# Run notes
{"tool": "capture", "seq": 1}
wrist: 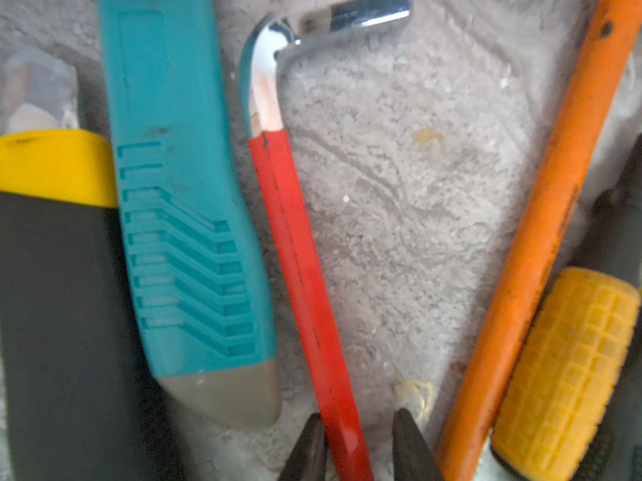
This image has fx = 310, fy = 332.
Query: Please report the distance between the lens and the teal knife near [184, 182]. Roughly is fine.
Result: Measured from the camera, the teal knife near [184, 182] is 0.08 m away.
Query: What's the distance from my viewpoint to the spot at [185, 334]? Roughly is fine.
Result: The camera sees the spot at [185, 334] at a depth of 0.08 m.
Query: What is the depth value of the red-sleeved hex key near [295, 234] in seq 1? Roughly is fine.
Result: From where the picture was taken, the red-sleeved hex key near [295, 234] in seq 1 is about 0.08 m away.
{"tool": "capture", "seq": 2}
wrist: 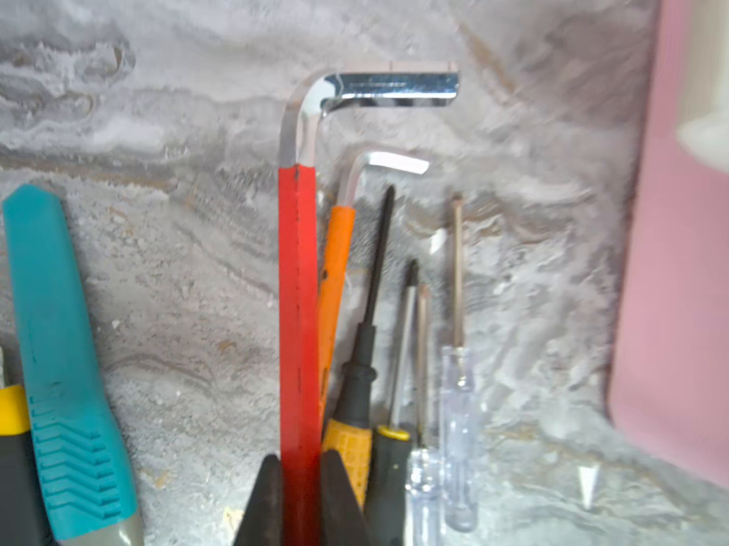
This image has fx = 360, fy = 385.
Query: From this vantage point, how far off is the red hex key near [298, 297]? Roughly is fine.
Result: Seen from the camera, the red hex key near [298, 297] lies at a depth of 0.09 m.
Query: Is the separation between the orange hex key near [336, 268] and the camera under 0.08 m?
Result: No
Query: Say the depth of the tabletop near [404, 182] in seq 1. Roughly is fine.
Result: The tabletop near [404, 182] in seq 1 sits 0.09 m from the camera.
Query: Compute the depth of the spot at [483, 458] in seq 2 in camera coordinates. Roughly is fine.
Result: The spot at [483, 458] in seq 2 is at a depth of 0.19 m.
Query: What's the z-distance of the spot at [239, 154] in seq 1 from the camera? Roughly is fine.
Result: In camera coordinates, the spot at [239, 154] in seq 1 has a depth of 0.10 m.
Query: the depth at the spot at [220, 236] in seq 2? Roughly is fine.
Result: Looking through the camera, the spot at [220, 236] in seq 2 is about 0.17 m away.
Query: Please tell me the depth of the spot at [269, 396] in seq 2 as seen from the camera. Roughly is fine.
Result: Seen from the camera, the spot at [269, 396] in seq 2 lies at a depth of 0.17 m.
